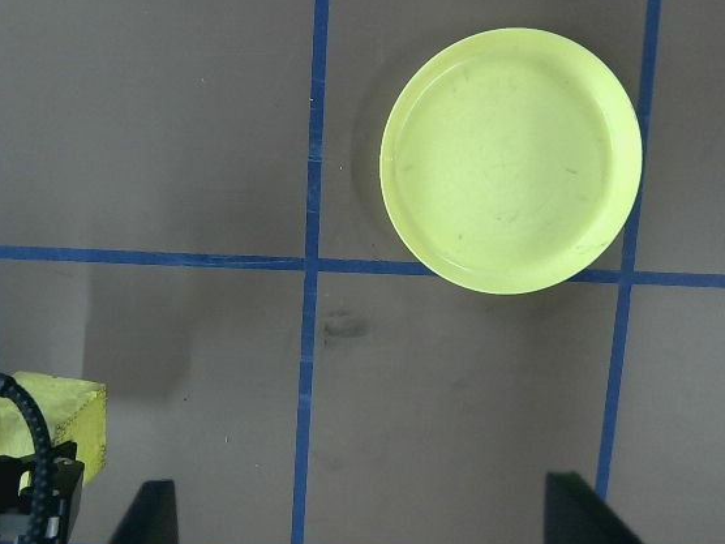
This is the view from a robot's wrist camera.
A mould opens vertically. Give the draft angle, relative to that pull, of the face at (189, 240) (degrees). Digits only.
90

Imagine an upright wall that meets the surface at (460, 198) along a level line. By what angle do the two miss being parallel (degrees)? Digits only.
89

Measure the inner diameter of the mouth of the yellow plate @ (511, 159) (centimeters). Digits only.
17

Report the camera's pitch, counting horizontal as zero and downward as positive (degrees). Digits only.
80

